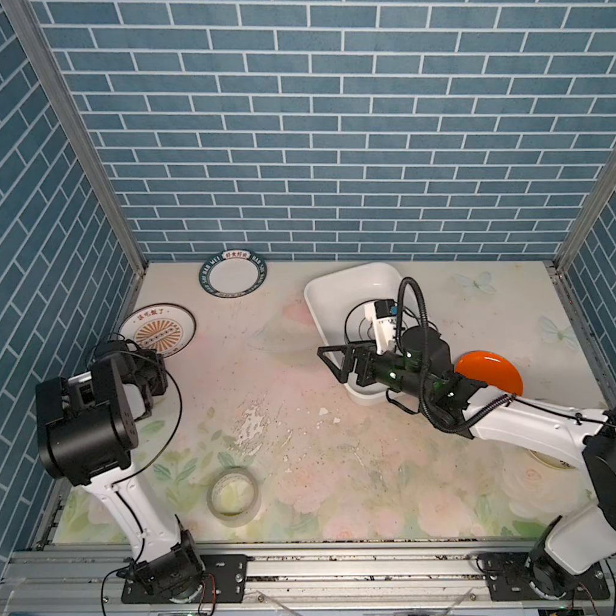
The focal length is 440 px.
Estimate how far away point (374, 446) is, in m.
0.91
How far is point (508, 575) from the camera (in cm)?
74.4
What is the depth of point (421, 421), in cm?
94.8
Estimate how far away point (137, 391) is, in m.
0.74
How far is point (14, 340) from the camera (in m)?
0.79
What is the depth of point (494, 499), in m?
0.84
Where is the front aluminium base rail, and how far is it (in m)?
(378, 601), 0.741 m
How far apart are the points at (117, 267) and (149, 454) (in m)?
0.54
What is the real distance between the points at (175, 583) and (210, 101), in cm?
89.4
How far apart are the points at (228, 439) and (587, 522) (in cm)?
64.9
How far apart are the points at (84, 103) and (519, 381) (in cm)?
112.0
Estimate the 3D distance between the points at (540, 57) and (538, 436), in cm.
74.0
